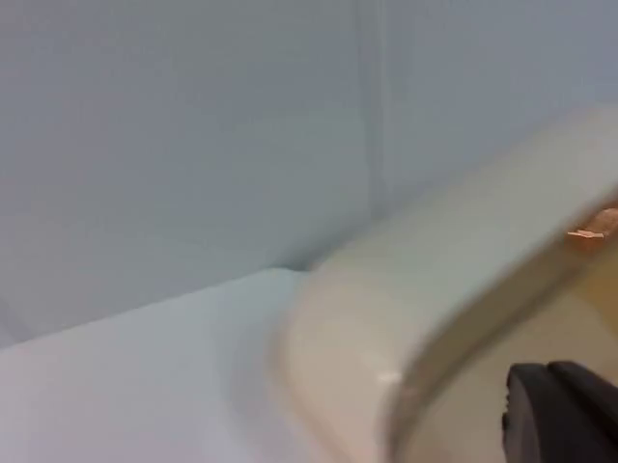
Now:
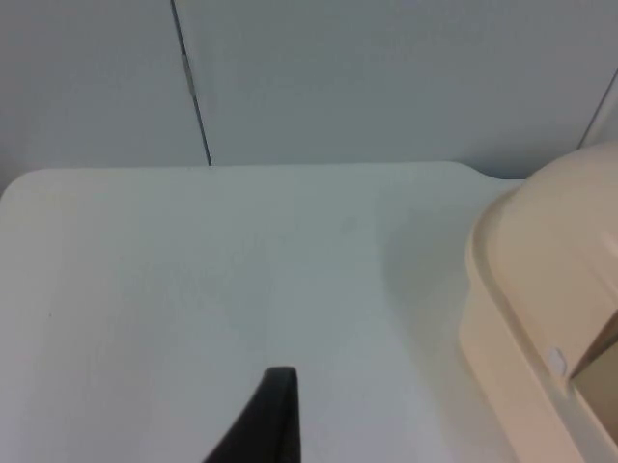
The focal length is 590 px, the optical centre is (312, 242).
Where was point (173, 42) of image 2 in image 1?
out of view
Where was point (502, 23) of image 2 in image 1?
[257, 131]
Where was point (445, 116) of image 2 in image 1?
[244, 221]
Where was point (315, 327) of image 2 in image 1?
out of view
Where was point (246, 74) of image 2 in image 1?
[19, 238]
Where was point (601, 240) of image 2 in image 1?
[346, 339]
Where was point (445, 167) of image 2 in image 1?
[265, 266]
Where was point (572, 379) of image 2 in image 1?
out of view
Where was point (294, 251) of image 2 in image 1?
[121, 402]
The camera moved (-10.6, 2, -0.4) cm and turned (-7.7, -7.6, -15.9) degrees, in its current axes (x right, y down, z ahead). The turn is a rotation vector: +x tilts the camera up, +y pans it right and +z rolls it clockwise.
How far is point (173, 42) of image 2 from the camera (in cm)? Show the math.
Match in image 1: out of view, so can't triangulate
Estimated depth ≈ 51.8 cm
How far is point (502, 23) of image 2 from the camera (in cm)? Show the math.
Match in image 1: (257, 131)
Lens distortion: small
With the camera's turn undone = (257, 131) rotated by (7.7, 7.6, 15.9) degrees = (379, 47)
Disparity in x = 379 - 502 = -123 px
Pixels from centre = 379 - 312 = 67 px
Depth = (focal length × move right - pixels from centre × move ahead) / disparity = (590 × (-10.6) - 67 × (-0.4)) / (-123) = (-6254 - (-26.8)) / (-123) = -6227.2 / (-123) = 50.6 cm
